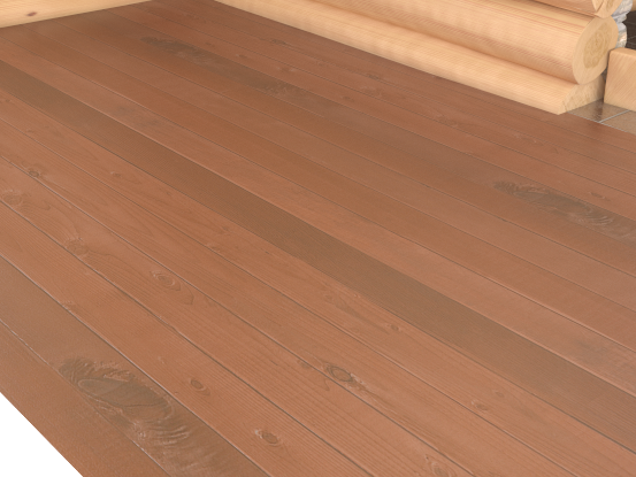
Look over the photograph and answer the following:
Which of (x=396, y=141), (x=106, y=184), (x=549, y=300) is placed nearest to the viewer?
(x=549, y=300)

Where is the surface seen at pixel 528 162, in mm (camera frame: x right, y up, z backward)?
(901, 325, -4337)

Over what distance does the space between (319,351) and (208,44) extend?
10.4 feet

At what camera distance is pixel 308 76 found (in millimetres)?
5323

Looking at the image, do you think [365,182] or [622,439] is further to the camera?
[365,182]

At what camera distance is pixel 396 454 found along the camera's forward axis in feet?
8.74

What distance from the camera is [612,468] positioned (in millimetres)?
2621

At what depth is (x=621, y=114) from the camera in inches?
192

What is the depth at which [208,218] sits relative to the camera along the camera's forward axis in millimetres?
3842

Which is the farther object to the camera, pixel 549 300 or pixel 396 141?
pixel 396 141

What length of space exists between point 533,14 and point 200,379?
283 cm

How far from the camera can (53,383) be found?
115 inches

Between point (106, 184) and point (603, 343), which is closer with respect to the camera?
point (603, 343)

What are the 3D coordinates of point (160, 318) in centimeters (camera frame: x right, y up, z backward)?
(-49, -25, -323)

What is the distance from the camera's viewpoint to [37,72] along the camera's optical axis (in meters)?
5.33

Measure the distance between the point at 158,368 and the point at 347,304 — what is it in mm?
663

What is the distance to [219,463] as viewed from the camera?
263 cm

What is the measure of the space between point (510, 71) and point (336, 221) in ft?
5.61

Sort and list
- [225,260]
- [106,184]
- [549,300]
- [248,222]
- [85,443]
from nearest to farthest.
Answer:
[85,443] < [549,300] < [225,260] < [248,222] < [106,184]

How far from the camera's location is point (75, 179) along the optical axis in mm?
4144

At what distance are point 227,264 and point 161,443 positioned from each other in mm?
947

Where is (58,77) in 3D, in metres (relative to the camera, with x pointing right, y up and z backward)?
(-1.35, 0.83, -5.27)

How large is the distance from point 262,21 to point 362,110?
1654 mm
